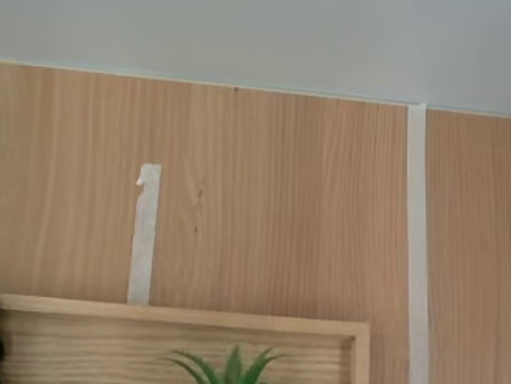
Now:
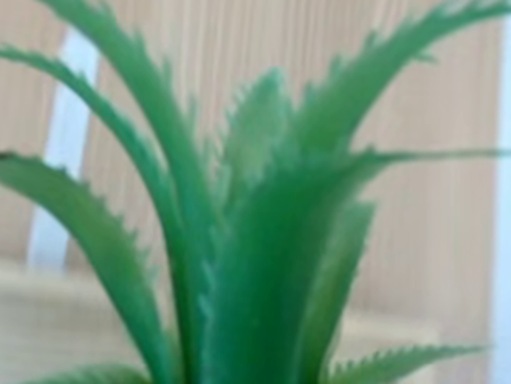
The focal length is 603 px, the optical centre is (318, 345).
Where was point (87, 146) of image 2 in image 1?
[157, 234]
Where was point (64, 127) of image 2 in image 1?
[143, 222]
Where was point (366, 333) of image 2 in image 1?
[327, 329]
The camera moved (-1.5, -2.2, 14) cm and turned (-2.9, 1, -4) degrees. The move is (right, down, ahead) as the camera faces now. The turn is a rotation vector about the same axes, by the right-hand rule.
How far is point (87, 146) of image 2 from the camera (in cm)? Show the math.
In image 1: (157, 234)
Lens distortion: small
Without the rotation = (157, 234) rotated by (2.9, -1, 4) degrees = (153, 190)
Parallax in x = 153 - 87 = 66 px
Pixels from centre = 153 - 318 = -165 px
Depth = (focal length * move right - pixels from centre * move ahead) / parallax = (603 * (-1.5) - (-165) * 14) / 66 = (-904.5 - (-2310)) / 66 = 1405.5 / 66 = 21.3 cm
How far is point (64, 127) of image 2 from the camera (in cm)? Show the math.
In image 1: (143, 222)
Lens distortion: small
Without the rotation = (143, 222) rotated by (2.9, -1, 4) degrees = (140, 177)
Parallax in x = 140 - 64 = 76 px
Pixels from centre = 140 - 318 = -178 px
Depth = (focal length * move right - pixels from centre * move ahead) / parallax = (603 * (-1.5) - (-178) * 14) / 76 = (-904.5 - (-2492)) / 76 = 1587.5 / 76 = 20.9 cm
